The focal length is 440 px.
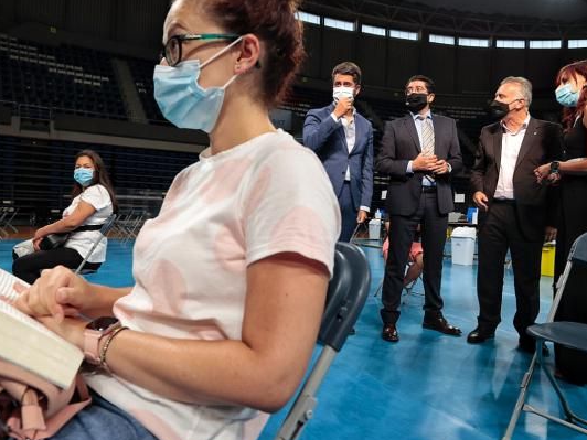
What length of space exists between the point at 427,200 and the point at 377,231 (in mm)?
7904

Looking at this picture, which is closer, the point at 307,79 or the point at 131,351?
the point at 131,351

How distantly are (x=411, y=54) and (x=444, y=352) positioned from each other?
18129mm

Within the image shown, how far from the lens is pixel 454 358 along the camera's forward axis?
284cm

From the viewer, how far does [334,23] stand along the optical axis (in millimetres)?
17932

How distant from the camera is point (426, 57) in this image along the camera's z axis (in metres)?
18.9

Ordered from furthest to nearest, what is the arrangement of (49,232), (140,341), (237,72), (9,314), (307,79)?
(307,79)
(49,232)
(237,72)
(140,341)
(9,314)

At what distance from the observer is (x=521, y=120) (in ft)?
10.1

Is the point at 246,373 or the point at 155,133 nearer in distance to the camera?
the point at 246,373

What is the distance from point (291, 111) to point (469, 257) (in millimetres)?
8862

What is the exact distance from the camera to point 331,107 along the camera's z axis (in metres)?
3.07

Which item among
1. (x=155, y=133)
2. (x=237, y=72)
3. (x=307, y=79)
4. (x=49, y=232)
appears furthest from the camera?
(x=307, y=79)

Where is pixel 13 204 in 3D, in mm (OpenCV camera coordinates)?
(-7291, -401, 11259)

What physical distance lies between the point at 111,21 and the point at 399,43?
37.1ft

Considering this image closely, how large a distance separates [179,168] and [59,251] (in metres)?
11.0

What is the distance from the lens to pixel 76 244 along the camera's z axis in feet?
10.1

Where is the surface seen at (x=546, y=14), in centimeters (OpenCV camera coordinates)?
(974, -791, 1743)

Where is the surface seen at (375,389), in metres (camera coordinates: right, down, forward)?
(0.42, 0.88, 2.30)

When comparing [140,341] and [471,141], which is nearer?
[140,341]

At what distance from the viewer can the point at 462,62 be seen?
62.7 ft

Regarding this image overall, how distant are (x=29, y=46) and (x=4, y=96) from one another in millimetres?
2802

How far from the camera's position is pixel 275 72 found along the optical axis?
0.86 meters

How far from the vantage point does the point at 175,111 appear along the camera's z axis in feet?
3.07
